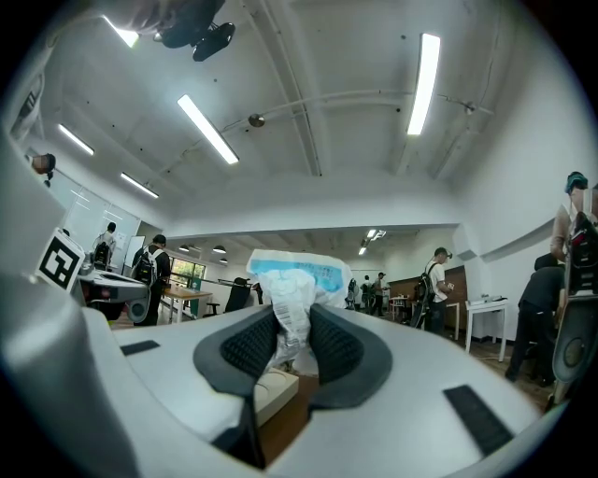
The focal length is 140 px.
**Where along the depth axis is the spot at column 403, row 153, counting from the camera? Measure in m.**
1.86

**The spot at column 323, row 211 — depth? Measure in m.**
2.60

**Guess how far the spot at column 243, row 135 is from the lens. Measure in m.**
2.24

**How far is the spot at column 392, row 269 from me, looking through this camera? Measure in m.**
4.62

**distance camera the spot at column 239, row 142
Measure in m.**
2.39

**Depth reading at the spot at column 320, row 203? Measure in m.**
2.69

